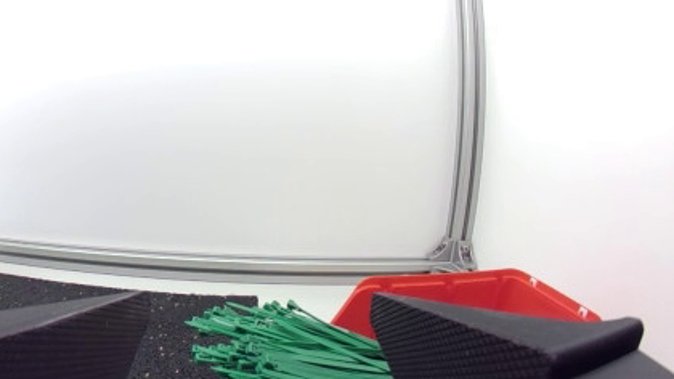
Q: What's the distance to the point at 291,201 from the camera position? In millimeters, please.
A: Around 625 mm.
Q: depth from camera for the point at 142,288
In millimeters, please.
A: Around 497 mm.
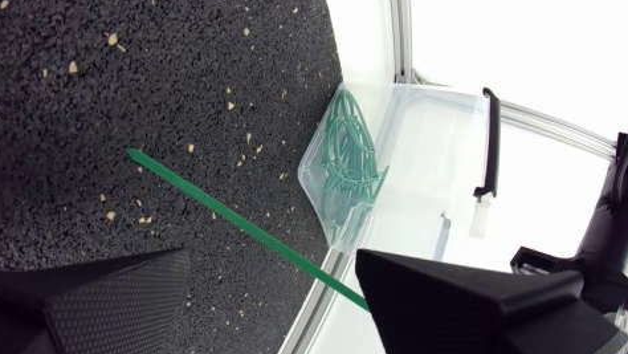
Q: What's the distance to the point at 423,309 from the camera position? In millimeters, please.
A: Around 66 mm.
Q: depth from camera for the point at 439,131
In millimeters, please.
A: Around 257 mm.
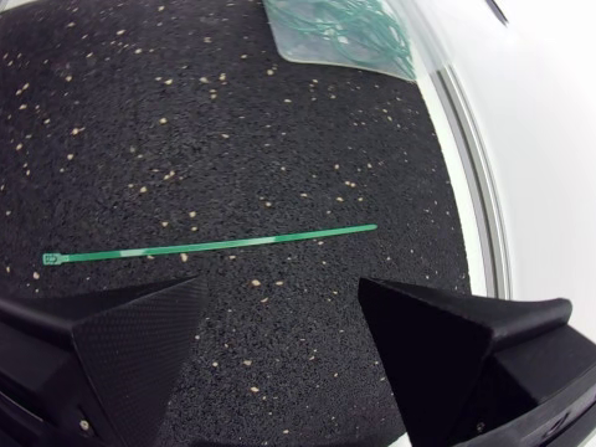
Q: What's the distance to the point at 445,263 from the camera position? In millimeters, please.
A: Around 327 mm.
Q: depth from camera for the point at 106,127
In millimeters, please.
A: Around 177 mm.
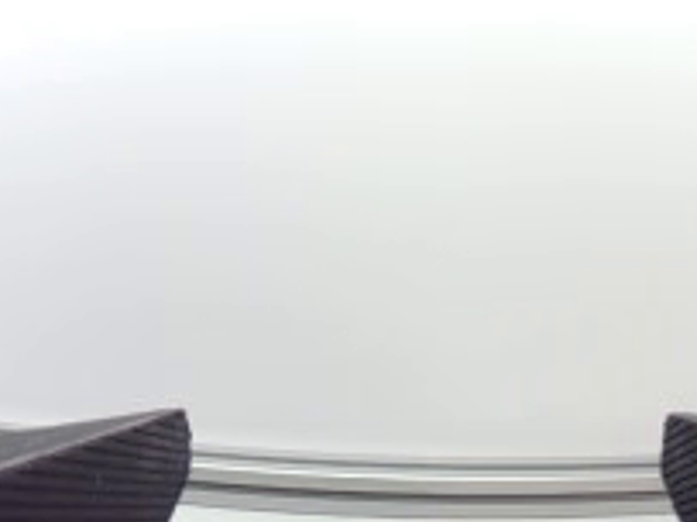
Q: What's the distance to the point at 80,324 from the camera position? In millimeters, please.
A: Around 634 mm.
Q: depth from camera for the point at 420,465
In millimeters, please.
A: Around 628 mm.
